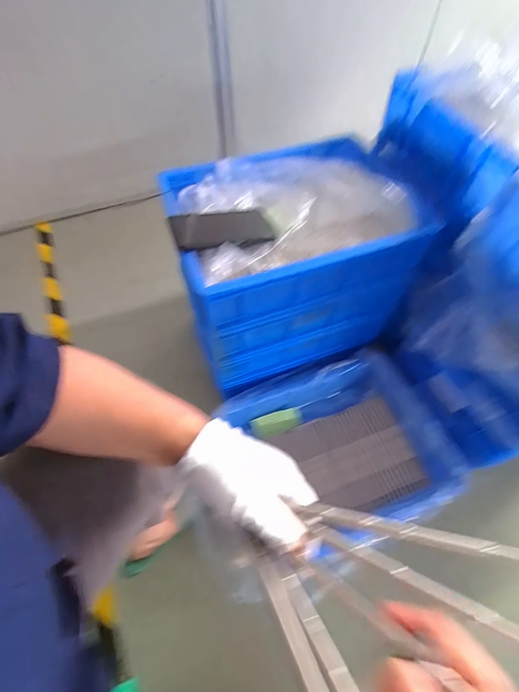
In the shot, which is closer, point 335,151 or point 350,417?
point 335,151

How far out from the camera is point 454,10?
1176 mm

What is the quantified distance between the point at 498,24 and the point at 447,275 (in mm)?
1343

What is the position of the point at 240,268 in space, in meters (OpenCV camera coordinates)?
(-0.029, -0.116, 0.488)

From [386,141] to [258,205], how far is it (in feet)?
0.951

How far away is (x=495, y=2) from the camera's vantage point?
45.50 inches

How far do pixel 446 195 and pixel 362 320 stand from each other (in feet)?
0.843

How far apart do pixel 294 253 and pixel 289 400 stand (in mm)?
321

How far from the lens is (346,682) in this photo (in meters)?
0.174

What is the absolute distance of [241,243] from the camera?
0.511 meters

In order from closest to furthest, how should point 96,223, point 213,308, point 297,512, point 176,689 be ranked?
1. point 297,512
2. point 213,308
3. point 176,689
4. point 96,223

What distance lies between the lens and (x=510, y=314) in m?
0.460

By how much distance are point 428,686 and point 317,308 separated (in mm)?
475

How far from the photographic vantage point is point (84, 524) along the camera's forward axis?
328mm

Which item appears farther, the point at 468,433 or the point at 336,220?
the point at 468,433

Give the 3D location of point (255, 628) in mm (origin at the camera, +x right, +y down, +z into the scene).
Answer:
(-7, 495, 574)

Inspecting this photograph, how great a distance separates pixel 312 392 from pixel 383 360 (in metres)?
0.184

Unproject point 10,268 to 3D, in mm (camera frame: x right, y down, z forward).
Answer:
(-804, -250, 1059)

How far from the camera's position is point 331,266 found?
502 millimetres

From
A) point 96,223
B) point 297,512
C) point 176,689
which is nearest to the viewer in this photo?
point 297,512

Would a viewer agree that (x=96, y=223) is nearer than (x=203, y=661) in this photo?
No

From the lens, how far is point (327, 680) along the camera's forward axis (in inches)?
7.03

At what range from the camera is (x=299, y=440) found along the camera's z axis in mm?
722
